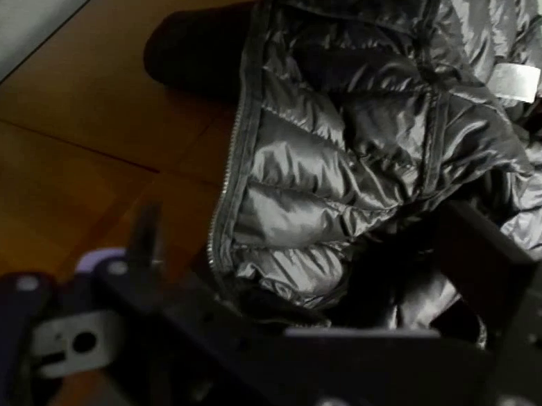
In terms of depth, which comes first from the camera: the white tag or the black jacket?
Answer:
the black jacket
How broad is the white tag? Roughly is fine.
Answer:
46 mm
